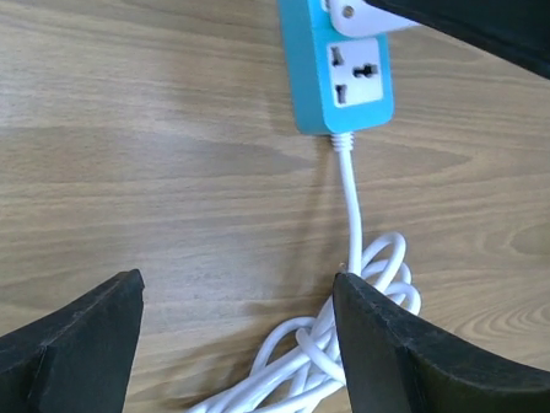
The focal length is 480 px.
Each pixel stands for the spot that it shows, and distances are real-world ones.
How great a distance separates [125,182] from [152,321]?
3.08 inches

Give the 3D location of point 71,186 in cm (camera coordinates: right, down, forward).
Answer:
(-10.0, -1.0, 23.4)

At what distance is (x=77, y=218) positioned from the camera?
23.7 centimetres

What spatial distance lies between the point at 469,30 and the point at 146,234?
18.0 cm

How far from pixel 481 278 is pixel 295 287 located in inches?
6.82

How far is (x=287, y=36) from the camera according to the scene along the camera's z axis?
10.64 inches

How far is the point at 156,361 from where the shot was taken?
26.5 centimetres

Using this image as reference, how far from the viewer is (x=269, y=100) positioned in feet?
0.915

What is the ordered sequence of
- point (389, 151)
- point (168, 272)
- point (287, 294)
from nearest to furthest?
point (168, 272), point (287, 294), point (389, 151)

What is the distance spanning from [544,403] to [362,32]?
0.743 feet

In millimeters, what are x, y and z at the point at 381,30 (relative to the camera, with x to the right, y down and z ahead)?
(52, -87, 243)

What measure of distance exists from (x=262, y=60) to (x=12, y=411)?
0.771 feet

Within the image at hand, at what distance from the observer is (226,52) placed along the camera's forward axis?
0.263 m

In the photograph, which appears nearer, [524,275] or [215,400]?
[215,400]

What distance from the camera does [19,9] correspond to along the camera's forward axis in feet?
0.704

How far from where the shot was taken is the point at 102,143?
23.8cm

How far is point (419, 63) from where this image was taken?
0.327 m

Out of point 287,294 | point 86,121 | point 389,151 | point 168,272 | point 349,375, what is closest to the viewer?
point 349,375

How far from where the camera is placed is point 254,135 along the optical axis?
0.277 meters

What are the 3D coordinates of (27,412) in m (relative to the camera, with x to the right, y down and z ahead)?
(-0.040, 0.033, 0.074)

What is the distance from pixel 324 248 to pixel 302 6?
0.470ft

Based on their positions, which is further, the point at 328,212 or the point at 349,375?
the point at 328,212
